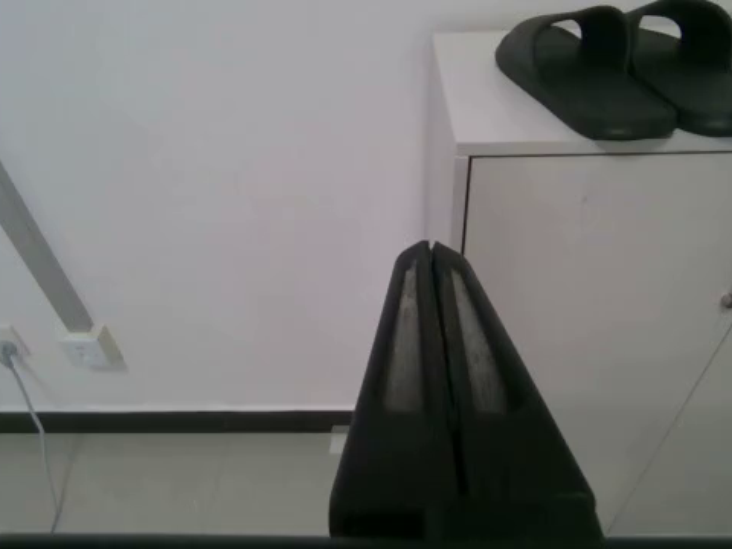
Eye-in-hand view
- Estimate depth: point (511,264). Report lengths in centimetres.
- Point (511,264) sits about 34.0 cm away.
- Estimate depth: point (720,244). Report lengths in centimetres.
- Point (720,244) sits about 33.1 cm away.
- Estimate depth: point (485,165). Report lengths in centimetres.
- Point (485,165) sits about 29.2 cm away.
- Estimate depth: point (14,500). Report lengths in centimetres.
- Point (14,500) sits about 85.5 cm away.
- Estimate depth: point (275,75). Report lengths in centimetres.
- Point (275,75) sits about 52.9 cm away.
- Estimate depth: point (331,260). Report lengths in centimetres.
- Point (331,260) sits about 66.9 cm away.
